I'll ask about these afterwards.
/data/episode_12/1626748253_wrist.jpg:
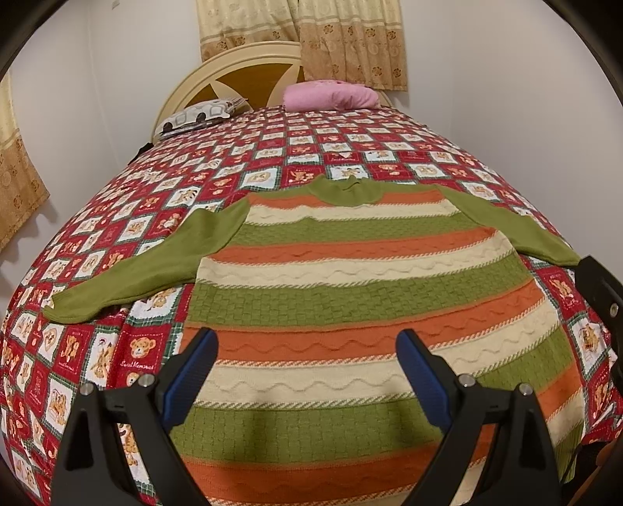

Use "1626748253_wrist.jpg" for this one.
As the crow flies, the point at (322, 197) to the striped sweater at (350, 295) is two hundred nine millimetres.
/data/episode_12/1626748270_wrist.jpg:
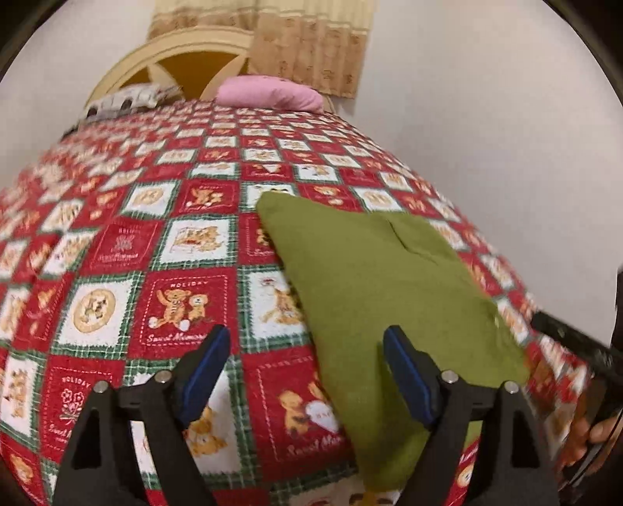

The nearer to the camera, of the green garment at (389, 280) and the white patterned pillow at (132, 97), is the green garment.
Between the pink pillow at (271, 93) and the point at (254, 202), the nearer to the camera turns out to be the point at (254, 202).
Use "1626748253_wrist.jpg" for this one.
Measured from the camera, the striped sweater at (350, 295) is two hundred thirty-four millimetres away.
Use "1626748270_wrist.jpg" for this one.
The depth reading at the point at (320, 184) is three hundred ninety-seven millimetres.
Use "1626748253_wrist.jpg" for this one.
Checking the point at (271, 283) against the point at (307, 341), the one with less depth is the point at (307, 341).
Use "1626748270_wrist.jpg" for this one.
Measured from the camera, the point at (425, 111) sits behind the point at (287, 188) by nine hundred forty-eight millimetres.
